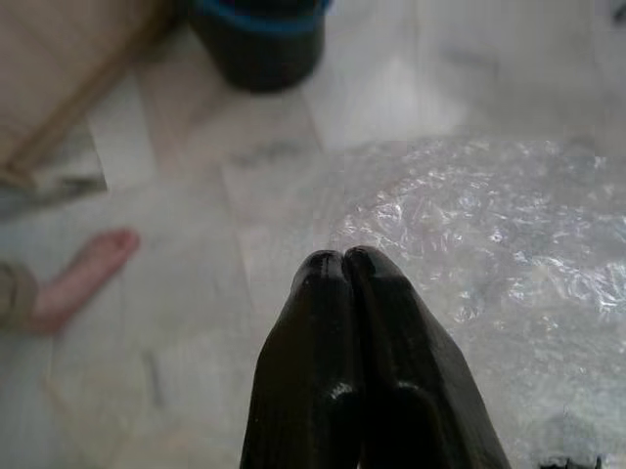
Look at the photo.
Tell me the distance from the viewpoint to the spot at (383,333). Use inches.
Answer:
approx. 2.5 inches
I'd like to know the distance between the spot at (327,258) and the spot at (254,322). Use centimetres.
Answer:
approx. 62.5 centimetres
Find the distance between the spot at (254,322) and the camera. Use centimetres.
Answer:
approx. 68.4 centimetres
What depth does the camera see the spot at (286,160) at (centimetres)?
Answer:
approx. 78.3 centimetres
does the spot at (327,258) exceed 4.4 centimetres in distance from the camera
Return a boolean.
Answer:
true
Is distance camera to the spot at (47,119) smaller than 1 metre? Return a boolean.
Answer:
true
